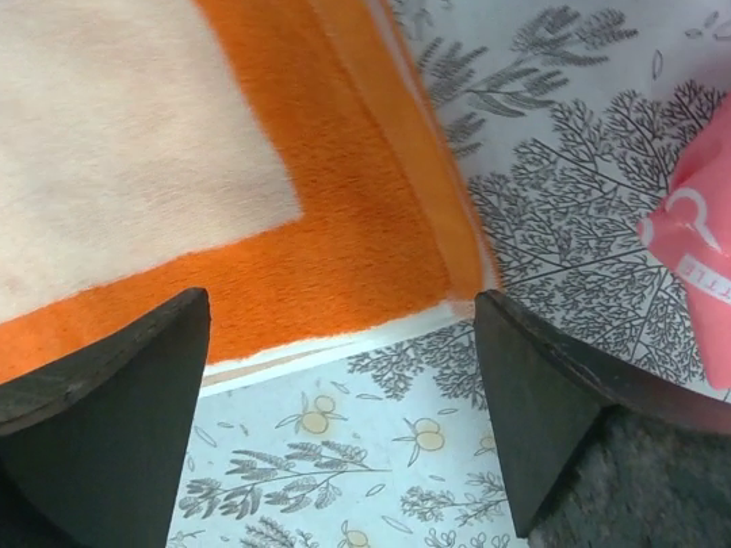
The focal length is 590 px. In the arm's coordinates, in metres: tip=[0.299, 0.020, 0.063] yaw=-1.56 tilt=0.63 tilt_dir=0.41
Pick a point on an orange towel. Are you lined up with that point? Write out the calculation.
Orange towel: at (145, 131)
Going straight down, the gripper lands at: (390, 228)
Error right in the image ~ -0.095 m
Error up in the image ~ 0.030 m
Image right, in the arm's axes = (cos(yaw), sin(yaw)) = (cos(-1.56), sin(-1.56)) = (0.011, -1.000)
Image up, in the arm's axes = (-sin(yaw), cos(yaw)) = (1.000, 0.011)
Move = error right * image right + error up * image up = -0.095 * (0.011, -1.000) + 0.030 * (1.000, 0.011) = (0.029, 0.095) m
Goal = tip + move = (0.299, 0.020) + (0.029, 0.095) = (0.328, 0.115) m
Length of the move = sqrt(0.029**2 + 0.095**2) = 0.099 m
Lined up (within 0.02 m)? 0.099 >= 0.02, so no
